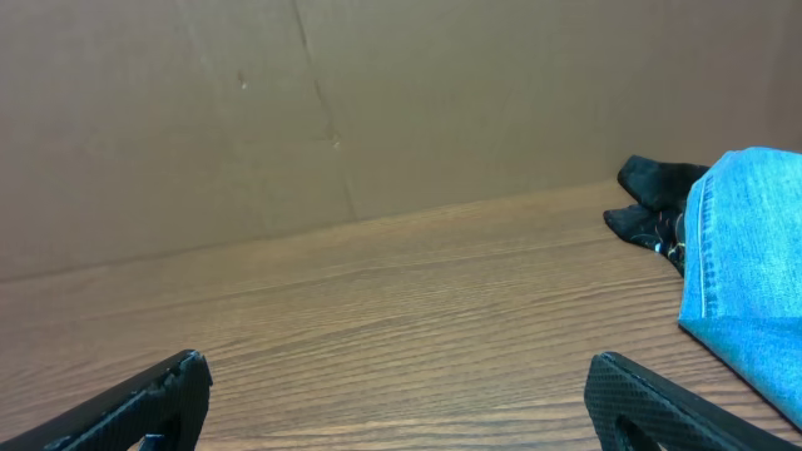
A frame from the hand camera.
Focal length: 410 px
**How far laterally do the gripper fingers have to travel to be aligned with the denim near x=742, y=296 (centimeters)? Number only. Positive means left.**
-26.6

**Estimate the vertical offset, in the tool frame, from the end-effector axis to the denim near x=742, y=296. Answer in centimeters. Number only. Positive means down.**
10.9

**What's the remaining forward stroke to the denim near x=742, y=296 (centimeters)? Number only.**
19.1

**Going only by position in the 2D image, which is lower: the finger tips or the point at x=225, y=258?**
the finger tips

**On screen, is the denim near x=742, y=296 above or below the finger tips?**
above

